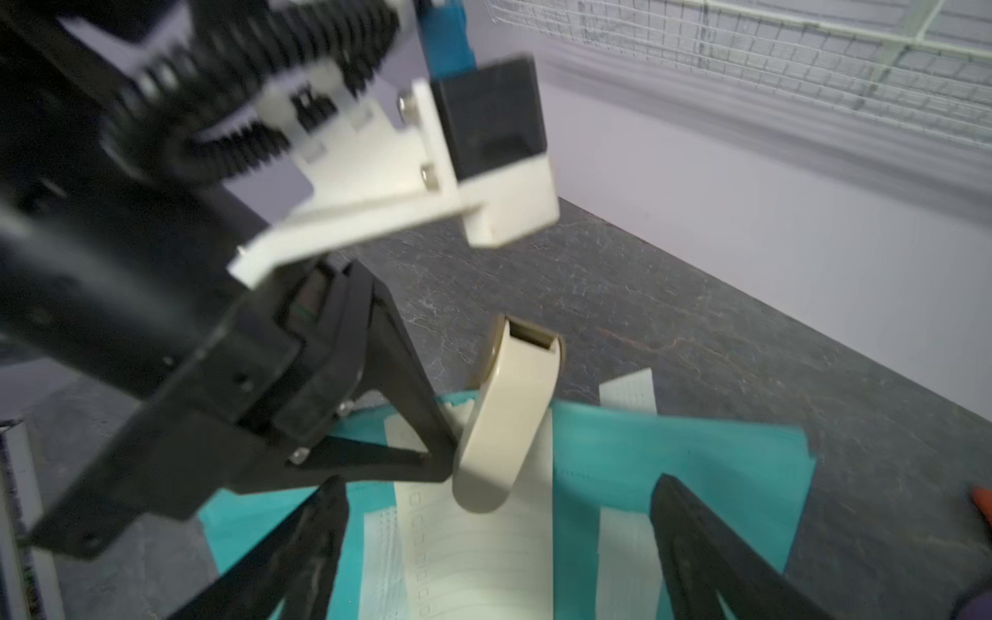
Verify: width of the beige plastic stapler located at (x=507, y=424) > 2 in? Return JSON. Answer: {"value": false}
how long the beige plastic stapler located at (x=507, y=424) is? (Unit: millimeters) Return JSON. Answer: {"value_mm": 71}
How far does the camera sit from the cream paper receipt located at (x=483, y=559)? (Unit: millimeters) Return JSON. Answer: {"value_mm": 143}
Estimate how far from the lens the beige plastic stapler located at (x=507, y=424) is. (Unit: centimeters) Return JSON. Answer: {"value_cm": 12.6}
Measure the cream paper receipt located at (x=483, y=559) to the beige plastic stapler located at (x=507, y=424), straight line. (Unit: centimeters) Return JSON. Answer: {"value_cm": 6.0}
